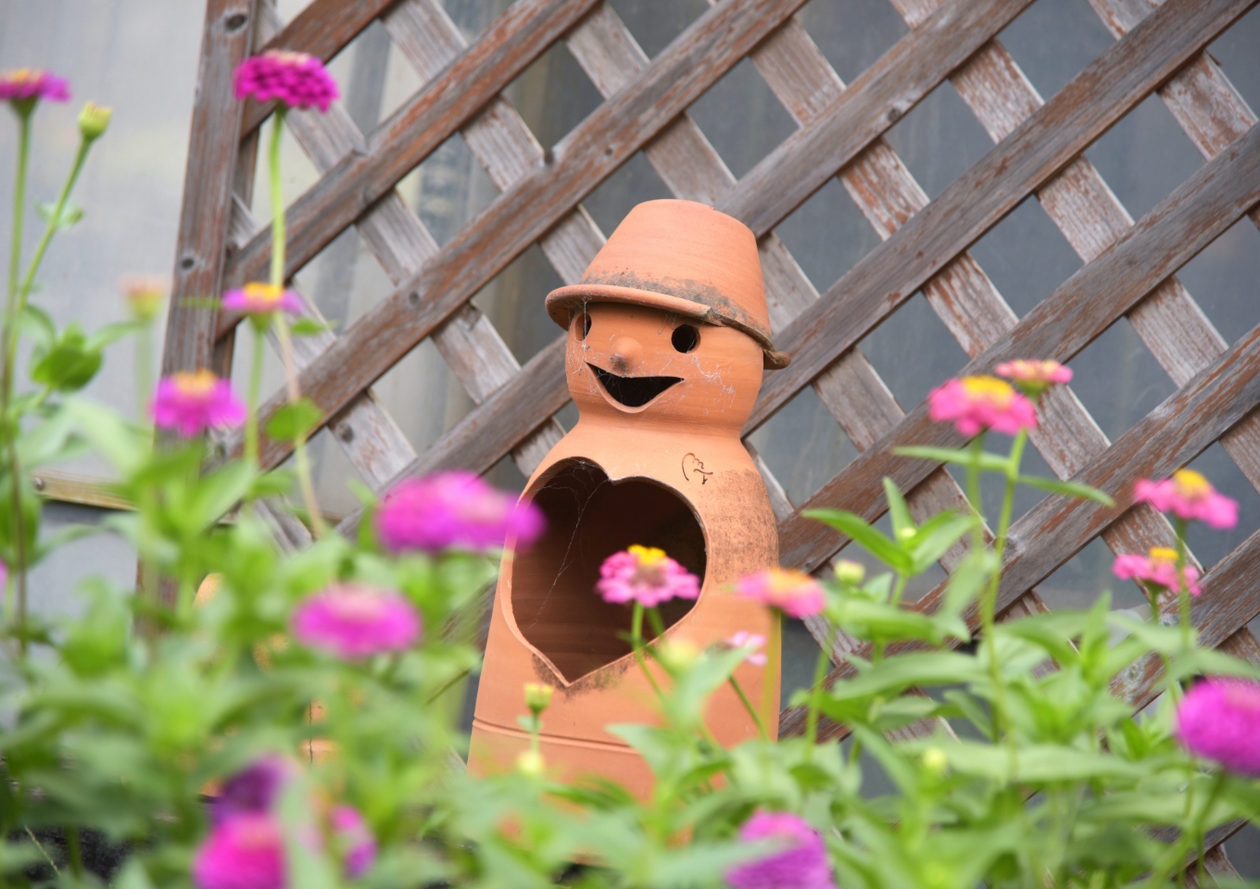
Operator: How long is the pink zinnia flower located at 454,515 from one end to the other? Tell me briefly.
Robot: It's 6.0 centimeters long.
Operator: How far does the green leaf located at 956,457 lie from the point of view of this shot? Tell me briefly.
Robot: 68.4 centimeters or so.
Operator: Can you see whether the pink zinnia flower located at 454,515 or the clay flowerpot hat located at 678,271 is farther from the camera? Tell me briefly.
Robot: The clay flowerpot hat lies farther out.
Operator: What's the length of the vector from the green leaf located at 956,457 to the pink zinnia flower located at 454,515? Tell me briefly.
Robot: Somewhere around 23.8 centimeters.
